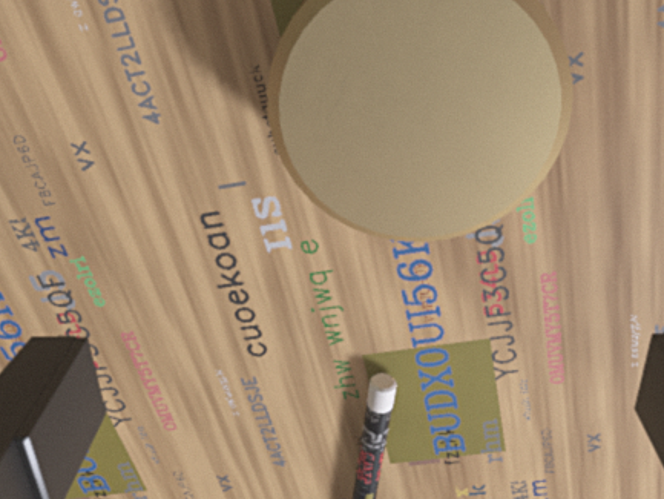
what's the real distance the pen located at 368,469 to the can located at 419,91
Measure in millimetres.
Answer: 178 mm
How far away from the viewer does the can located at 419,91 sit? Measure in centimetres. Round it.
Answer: 17 cm
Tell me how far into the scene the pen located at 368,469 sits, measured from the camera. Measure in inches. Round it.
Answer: 11 in
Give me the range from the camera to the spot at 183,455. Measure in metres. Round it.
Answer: 0.31 m
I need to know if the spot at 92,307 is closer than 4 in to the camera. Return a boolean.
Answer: false
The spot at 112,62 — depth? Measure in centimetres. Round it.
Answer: 21 cm
